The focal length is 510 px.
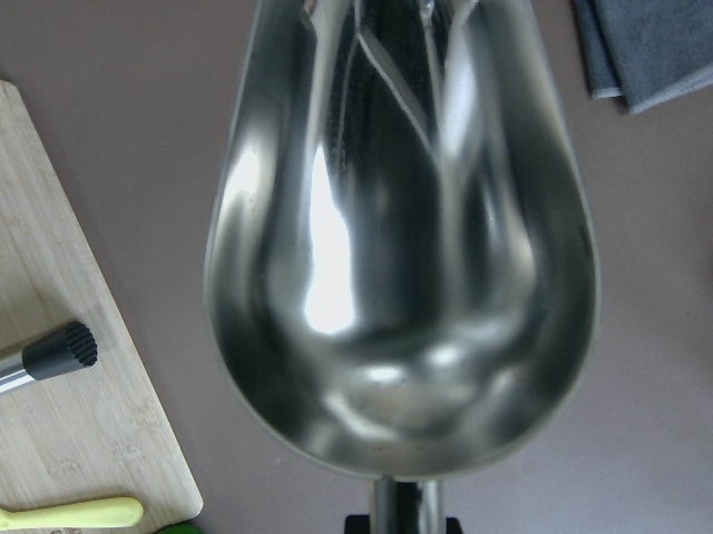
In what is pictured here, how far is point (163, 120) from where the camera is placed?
35.6cm

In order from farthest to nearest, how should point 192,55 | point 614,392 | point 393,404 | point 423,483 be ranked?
point 614,392 → point 192,55 → point 393,404 → point 423,483

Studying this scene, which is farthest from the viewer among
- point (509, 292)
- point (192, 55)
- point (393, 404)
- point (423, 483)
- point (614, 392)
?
point (614, 392)

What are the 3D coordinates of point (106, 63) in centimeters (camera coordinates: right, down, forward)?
(-17.1, -13.7, 34.9)

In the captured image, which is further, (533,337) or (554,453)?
(554,453)

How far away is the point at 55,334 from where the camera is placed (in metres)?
0.339

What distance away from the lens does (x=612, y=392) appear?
0.412m

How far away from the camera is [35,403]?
36.0 centimetres

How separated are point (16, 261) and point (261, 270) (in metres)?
0.291

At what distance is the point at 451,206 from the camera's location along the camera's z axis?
159 mm

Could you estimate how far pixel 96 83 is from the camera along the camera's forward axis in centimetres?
35.0

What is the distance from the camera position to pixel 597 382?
16.15 inches

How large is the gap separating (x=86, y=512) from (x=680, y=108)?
52.8 centimetres

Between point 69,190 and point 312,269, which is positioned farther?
point 69,190

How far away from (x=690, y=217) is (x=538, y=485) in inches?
9.61

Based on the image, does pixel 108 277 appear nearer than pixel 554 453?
Yes

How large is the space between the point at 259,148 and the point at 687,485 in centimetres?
47.2

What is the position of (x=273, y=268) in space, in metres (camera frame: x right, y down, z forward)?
(-0.023, 0.001, 0.140)

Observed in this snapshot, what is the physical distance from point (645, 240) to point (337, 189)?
13.35 inches

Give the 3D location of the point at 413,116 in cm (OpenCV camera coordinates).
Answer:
(1.7, -4.5, 15.5)

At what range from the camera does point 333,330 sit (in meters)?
0.144

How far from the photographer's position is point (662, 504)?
43.0cm

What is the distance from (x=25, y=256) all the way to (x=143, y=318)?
0.283ft
